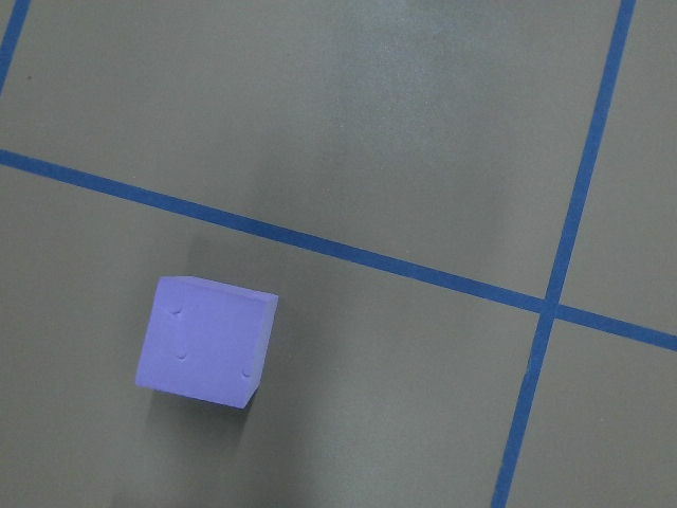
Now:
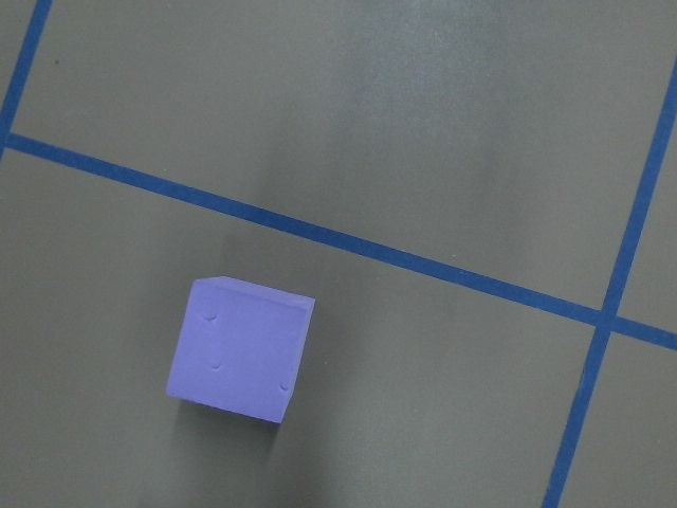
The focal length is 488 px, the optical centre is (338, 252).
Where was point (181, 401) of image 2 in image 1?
[152, 394]
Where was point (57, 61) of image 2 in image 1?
[30, 77]
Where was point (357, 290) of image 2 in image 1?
[318, 286]
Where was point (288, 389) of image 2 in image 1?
[250, 377]
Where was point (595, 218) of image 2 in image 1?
[536, 214]
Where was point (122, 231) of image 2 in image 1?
[93, 235]
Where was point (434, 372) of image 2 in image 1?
[392, 361]
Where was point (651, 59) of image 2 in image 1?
[582, 68]
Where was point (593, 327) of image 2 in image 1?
[538, 315]
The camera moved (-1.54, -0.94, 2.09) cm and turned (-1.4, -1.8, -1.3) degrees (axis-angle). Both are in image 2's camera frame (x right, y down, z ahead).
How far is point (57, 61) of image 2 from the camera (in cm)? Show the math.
Same point in image 1: (30, 77)
Lens distortion: small
Without the rotation = (30, 77) rotated by (1.4, 1.8, 1.3) degrees = (52, 60)
Disparity in x = 52 − 57 = -5 px, too small to triangulate
Depth by eye ≈ 31.0 cm
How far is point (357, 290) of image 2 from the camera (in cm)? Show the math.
Same point in image 1: (318, 286)
Lens distortion: small
Without the rotation = (318, 286) rotated by (1.4, 1.8, 1.3) degrees = (333, 274)
Disparity in x = 333 − 357 = -24 px
Pixels from centre = 333 − 338 = -5 px
Depth = (focal length × move right − pixels from centre × move ahead) ÷ disparity = (488 × (-1.54) − (-5) × 2.09) ÷ (-24) = (-751.52 − (-10.45)) ÷ (-24) = -741.07 ÷ (-24) = 30.9 cm
